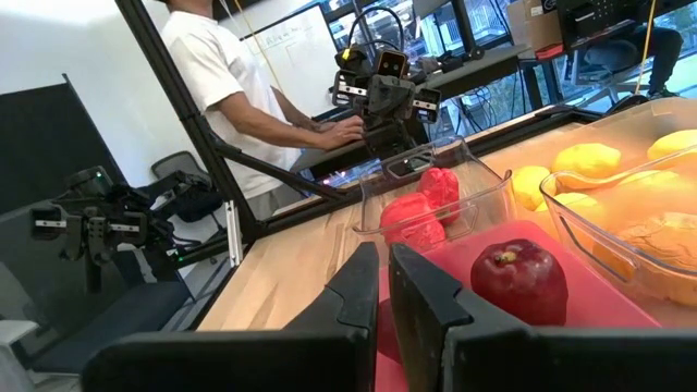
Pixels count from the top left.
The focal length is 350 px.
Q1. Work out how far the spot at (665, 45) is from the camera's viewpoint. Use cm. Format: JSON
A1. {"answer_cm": 241.7}

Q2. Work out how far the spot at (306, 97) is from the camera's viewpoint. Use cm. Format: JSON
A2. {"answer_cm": 321.8}

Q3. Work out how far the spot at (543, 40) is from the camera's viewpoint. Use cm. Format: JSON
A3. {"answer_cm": 215.9}

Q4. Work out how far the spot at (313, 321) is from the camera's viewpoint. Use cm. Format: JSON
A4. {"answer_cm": 6.1}

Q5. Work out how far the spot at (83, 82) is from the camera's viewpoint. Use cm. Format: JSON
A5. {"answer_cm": 254.0}

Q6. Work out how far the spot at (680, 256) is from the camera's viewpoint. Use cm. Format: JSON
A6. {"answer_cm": 23.8}

